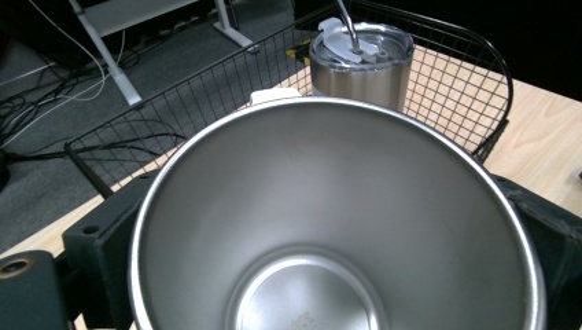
quick q: the surface at (354, 39) under 20 in from the cam?
Answer: yep
Estimate, in the real 3D scene, the distance from the surface at (508, 110) to the surface at (118, 112). (in inches)
Answer: 65.6 in
Seen from the camera, which is farther off, the surface at (118, 112) or the surface at (442, 118)?
Answer: the surface at (118, 112)
